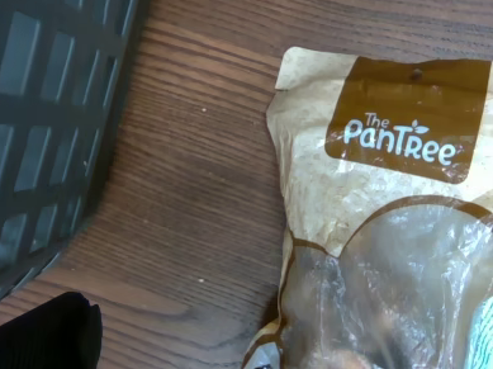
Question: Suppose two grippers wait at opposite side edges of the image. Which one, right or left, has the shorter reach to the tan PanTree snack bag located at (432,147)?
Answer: right

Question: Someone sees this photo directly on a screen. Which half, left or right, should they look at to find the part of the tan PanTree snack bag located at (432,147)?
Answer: right

